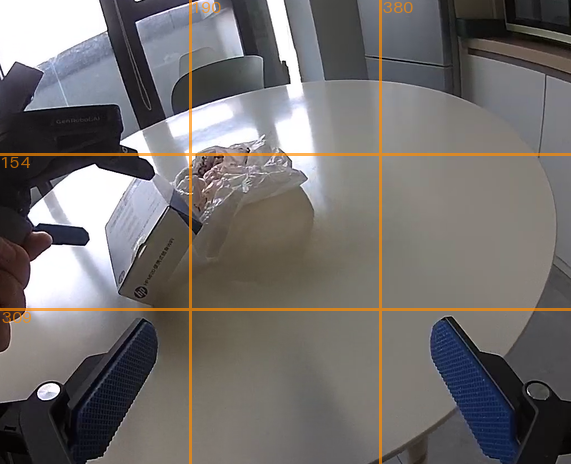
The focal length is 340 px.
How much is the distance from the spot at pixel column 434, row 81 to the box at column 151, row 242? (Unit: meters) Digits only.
1.279
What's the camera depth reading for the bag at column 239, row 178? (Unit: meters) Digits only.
0.265
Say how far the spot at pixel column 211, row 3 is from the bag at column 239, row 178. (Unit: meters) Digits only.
1.966
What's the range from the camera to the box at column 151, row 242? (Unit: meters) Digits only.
0.219
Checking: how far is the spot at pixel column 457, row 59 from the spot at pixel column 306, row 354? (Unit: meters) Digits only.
1.300
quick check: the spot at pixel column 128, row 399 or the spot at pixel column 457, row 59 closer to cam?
spot at pixel column 128, row 399
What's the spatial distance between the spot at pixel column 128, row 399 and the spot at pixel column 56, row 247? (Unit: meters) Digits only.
0.366
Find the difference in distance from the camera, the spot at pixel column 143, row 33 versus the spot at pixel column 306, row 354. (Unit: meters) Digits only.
1.453
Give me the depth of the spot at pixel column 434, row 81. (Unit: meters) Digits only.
1.144
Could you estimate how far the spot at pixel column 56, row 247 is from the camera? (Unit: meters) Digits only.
0.364
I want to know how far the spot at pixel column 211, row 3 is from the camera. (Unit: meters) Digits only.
1.674
